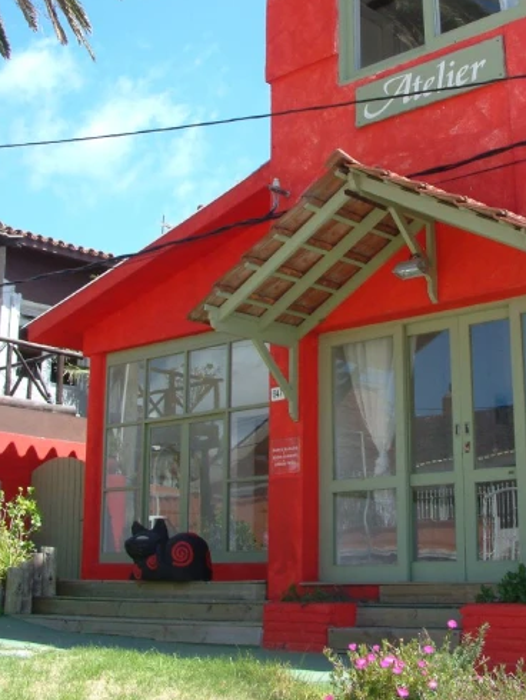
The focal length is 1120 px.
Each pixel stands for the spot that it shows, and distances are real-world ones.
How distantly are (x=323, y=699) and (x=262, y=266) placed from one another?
4.15 metres

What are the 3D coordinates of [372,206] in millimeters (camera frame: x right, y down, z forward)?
(962, -1263, 9747)

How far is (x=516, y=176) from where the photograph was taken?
9535 mm

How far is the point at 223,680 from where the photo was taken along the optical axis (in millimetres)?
7298

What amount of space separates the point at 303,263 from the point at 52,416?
9699mm

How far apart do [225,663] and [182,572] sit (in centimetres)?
391

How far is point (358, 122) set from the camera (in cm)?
1093

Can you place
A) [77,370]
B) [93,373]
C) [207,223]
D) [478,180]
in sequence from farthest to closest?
[77,370], [93,373], [207,223], [478,180]

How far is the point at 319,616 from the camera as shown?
9.45m

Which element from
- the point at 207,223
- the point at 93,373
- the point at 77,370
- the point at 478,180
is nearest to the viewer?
the point at 478,180

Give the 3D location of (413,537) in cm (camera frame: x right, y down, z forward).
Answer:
(135, 168, 1008)

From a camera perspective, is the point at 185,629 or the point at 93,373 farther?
the point at 93,373

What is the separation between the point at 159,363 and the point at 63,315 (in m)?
1.32

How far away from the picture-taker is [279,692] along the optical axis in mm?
7098

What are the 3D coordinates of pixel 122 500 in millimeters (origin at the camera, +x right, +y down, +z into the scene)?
(-1693, 1810, 13629)

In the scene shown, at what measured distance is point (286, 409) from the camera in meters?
11.2

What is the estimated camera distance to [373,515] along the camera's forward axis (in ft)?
34.4

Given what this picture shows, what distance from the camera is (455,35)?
10257 millimetres

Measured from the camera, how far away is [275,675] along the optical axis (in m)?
7.43

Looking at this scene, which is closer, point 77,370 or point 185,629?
point 185,629

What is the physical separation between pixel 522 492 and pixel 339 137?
403cm

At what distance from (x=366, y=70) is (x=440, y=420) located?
358 cm
